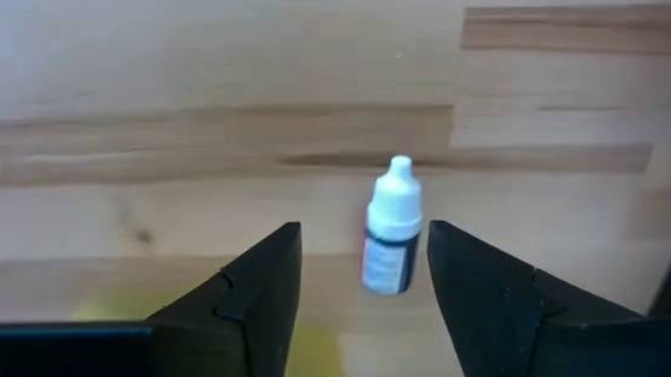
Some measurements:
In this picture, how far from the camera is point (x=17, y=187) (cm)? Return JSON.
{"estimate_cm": 13.7}
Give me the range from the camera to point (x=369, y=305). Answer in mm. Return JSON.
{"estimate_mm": 162}
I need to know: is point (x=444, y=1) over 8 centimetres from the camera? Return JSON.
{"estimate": true}
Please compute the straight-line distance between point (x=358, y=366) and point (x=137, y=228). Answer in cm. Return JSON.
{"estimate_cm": 11.4}
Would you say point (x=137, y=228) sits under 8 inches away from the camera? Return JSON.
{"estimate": true}
